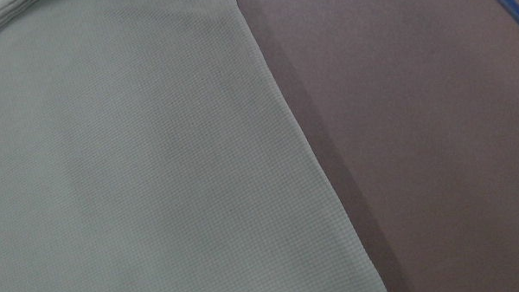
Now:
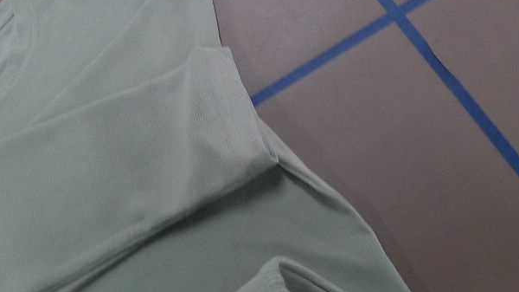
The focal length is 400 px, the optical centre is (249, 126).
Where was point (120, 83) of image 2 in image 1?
out of view
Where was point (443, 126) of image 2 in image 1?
out of view
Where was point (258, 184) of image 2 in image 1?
out of view
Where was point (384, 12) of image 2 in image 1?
out of view
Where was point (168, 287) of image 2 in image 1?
[29, 55]
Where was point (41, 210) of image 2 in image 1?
out of view
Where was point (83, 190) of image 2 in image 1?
out of view
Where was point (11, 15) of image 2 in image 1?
out of view
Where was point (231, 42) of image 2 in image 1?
out of view
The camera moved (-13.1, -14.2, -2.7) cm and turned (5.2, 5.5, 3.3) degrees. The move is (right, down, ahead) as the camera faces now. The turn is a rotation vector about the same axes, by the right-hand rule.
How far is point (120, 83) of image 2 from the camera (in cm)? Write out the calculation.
Same point in image 1: out of view, so can't triangulate
Depth ≈ 37.4 cm
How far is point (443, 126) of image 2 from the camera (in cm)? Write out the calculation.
Same point in image 1: out of view, so can't triangulate
Depth ≈ 30.5 cm
